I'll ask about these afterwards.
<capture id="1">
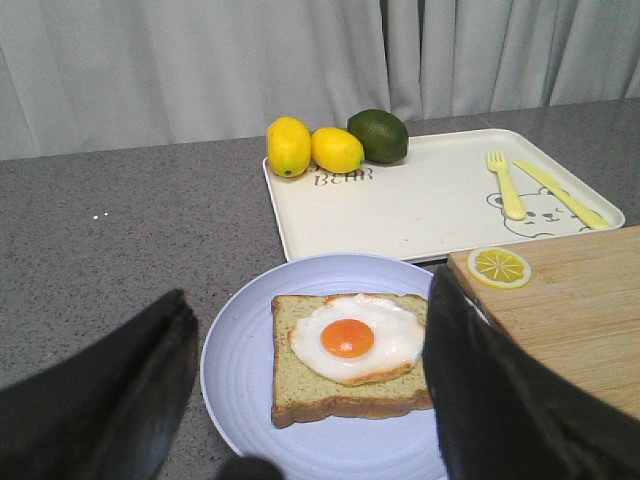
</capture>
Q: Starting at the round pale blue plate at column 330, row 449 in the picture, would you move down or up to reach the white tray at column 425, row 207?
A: Up.
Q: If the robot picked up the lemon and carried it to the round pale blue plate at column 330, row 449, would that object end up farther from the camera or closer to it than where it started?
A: Closer.
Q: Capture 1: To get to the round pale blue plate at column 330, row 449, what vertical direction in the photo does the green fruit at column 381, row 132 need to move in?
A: Down.
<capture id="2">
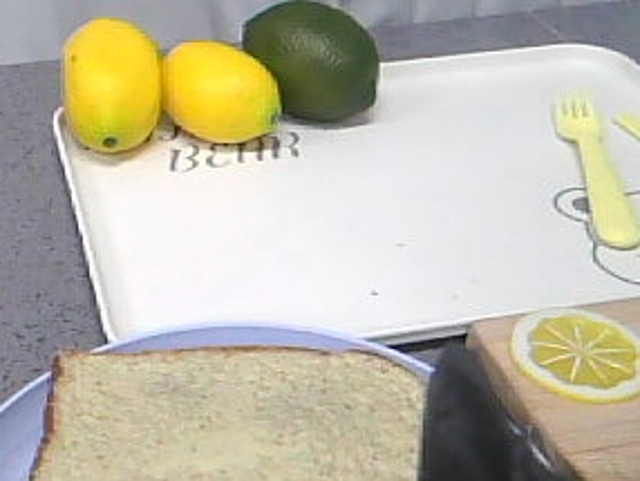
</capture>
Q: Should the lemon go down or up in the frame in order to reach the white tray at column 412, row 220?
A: Down.
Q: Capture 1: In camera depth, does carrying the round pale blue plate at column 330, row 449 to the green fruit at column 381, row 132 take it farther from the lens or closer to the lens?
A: Farther.
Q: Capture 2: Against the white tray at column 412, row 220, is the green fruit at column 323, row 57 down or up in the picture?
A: Up.
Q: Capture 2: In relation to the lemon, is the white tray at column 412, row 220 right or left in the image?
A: Right.
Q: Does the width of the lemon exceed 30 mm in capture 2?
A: Yes.
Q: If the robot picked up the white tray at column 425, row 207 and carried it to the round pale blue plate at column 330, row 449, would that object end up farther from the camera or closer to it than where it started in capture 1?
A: Closer.
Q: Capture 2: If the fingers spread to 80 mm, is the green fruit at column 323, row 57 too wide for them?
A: No.
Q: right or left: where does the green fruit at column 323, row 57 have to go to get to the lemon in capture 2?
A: Left.
